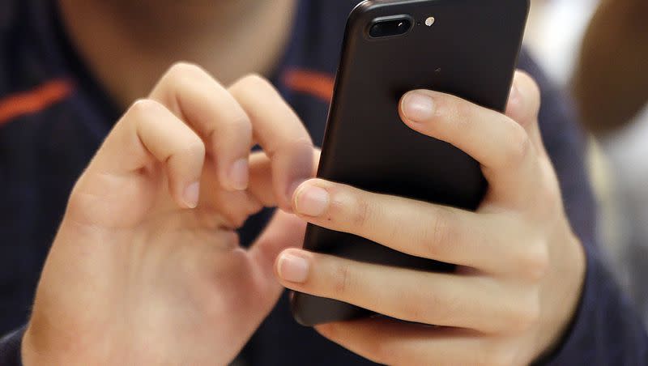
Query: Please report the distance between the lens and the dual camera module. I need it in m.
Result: About 0.38 meters.
